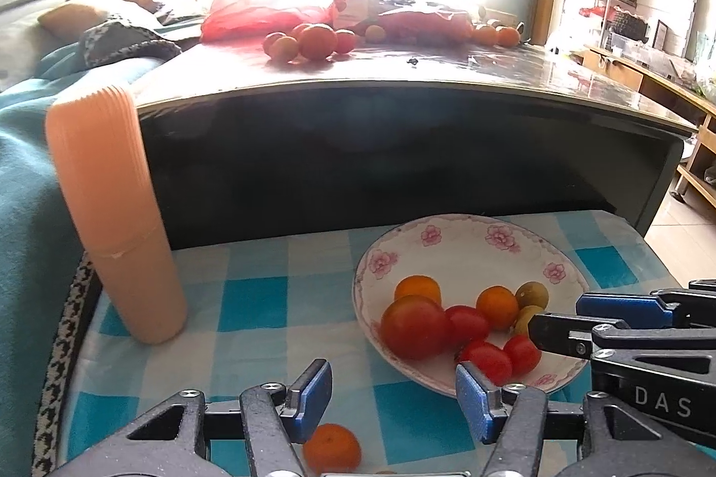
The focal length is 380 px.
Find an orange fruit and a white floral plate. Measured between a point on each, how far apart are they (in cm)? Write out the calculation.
Orange fruit: at (496, 302), depth ~ 26.3 cm
White floral plate: at (471, 254), depth ~ 32.6 cm
Offset across the image ~ 3.9 cm
Depth offset = 32.6 - 26.3 = 6.3 cm
Total distance = sqrt(offset across the image**2 + depth offset**2) = sqrt(3.9**2 + 6.3**2) = 7.4 cm
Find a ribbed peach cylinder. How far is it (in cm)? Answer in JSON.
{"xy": [91, 126], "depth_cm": 13.6}
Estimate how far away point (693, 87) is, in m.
1.03
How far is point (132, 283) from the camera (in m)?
0.20
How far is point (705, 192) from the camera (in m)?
0.94
